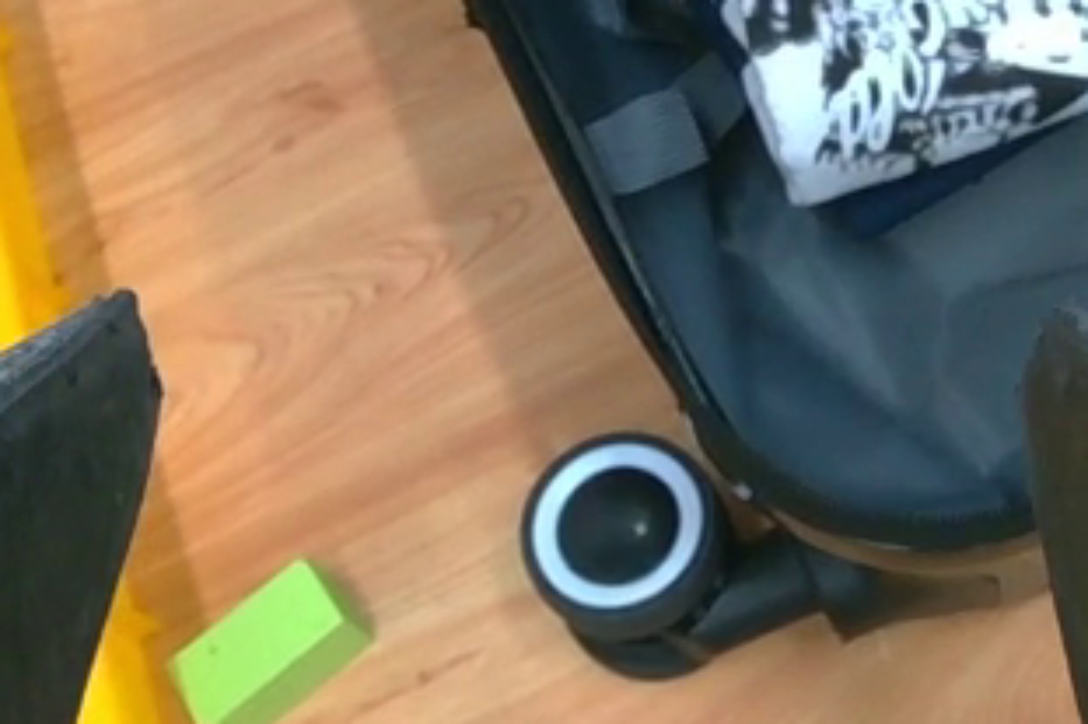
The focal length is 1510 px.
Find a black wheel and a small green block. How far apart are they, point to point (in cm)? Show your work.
Black wheel: pixel (620, 512), depth ≈ 39.2 cm
Small green block: pixel (281, 645), depth ≈ 42.1 cm
Gap across the image ≈ 10.4 cm
Depth gap = 42.1 - 39.2 = 2.9 cm
Distance = √(gap across the image² + depth gap²) = √(10.4² + 2.9²) = 10.8 cm
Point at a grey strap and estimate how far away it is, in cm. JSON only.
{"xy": [662, 131], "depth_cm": 39.2}
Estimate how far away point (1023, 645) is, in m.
0.403
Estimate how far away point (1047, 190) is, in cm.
43.5
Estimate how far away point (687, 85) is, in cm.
43.5
